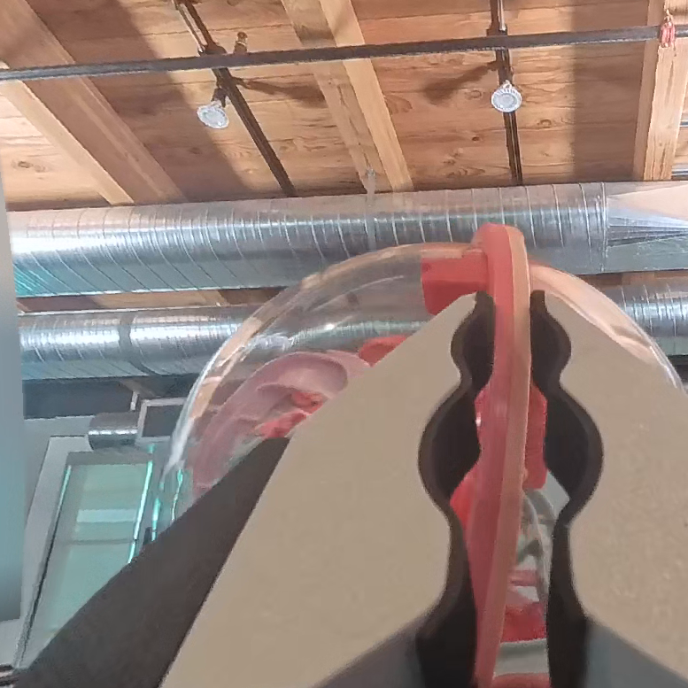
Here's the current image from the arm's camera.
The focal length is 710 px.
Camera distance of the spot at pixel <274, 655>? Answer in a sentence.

Seen from the camera, the spot at pixel <274, 655> lies at a depth of 69 millimeters.

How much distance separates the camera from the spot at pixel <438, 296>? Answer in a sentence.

From where the picture was taken, the spot at pixel <438, 296> is about 154 millimeters away.

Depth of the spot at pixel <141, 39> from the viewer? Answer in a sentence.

Along the camera's viewing axis, the spot at pixel <141, 39> is 3280 millimeters out.

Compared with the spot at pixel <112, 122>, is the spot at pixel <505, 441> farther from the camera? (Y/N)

N

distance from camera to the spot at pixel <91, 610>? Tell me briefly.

The depth of the spot at pixel <91, 610> is 78 millimeters.

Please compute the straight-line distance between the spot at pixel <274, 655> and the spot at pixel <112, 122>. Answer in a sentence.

The Euclidean distance from the spot at pixel <274, 655> to the spot at pixel <112, 122> measures 3878 millimeters.

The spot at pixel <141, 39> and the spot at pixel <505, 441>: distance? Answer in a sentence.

The segment joining the spot at pixel <141, 39> and the spot at pixel <505, 441> has a length of 3489 millimeters.

